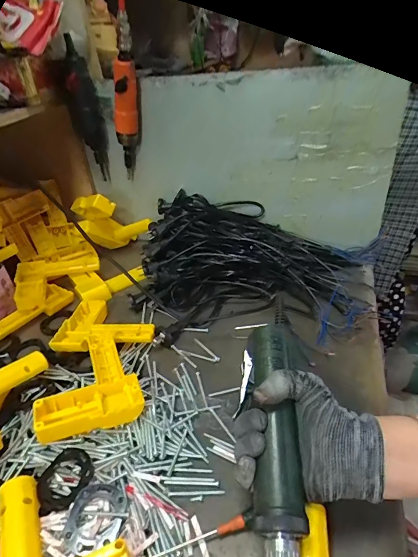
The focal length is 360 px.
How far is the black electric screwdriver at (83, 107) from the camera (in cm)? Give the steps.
Opposite edges: (63, 34), (110, 176)
Actual span across the view ≈ 28.0 cm
Apparent span = sqrt((110 - 63)^2 + (176 - 34)^2) = 150 px
Distance = focal length * actual span / apparent span = 360 * 28.0 / 150 = 67.2 cm
